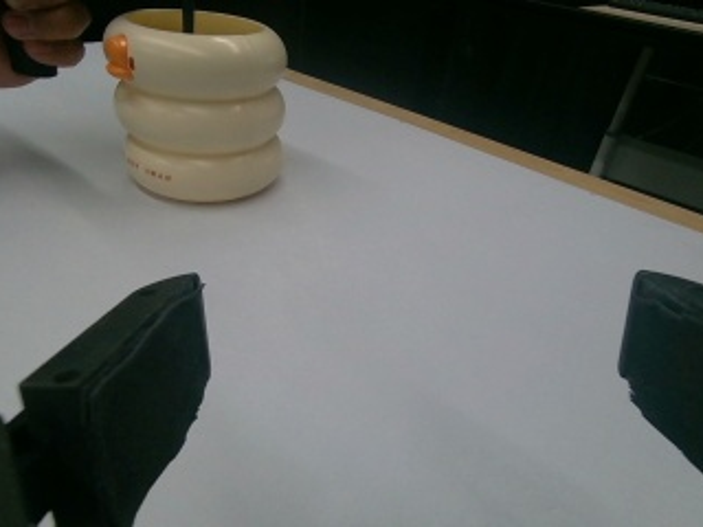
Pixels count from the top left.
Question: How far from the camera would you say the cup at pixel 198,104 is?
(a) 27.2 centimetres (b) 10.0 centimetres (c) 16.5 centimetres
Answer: (a) 27.2 centimetres

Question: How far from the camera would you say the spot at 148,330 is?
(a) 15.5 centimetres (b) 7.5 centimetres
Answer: (b) 7.5 centimetres

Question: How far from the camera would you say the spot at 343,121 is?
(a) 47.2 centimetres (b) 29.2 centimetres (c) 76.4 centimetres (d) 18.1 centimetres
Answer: (a) 47.2 centimetres

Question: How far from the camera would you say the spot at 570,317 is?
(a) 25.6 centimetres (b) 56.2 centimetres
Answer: (a) 25.6 centimetres

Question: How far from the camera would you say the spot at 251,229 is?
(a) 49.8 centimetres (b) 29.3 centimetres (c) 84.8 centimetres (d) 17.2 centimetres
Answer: (b) 29.3 centimetres

